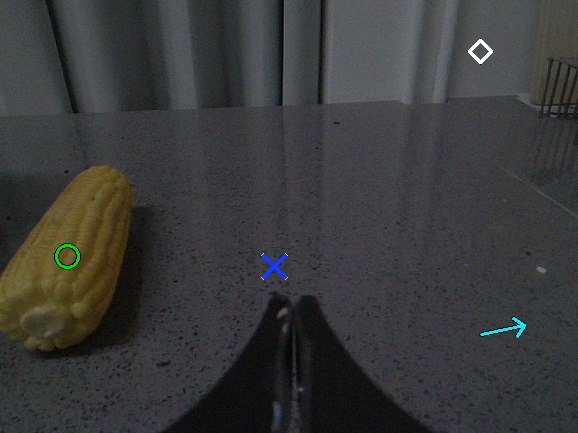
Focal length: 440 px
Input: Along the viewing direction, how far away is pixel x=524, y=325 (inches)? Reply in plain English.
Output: Roughly 9.3 inches from the viewpoint.
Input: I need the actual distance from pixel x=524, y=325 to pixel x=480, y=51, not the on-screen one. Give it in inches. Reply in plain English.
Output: About 21.9 inches, straight-line.
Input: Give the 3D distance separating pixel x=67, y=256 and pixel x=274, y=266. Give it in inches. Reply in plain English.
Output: Somewhere around 4.7 inches.
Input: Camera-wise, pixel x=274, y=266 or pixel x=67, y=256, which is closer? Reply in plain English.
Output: pixel x=67, y=256
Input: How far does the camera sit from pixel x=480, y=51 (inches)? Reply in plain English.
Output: It's about 26.6 inches away.
